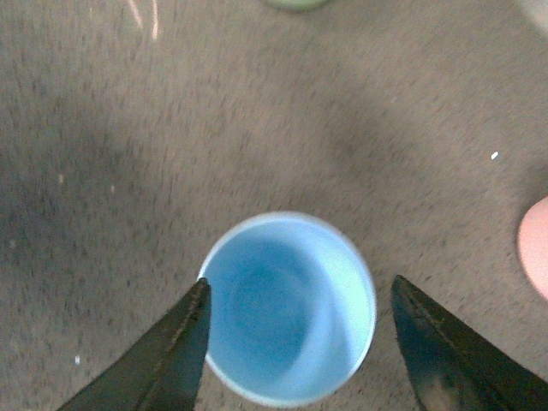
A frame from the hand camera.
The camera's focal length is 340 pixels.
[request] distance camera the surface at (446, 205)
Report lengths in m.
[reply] 0.287 m, roughly.
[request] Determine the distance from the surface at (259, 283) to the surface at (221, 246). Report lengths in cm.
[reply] Just about 6.6 cm.
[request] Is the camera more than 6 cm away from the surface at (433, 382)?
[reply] yes
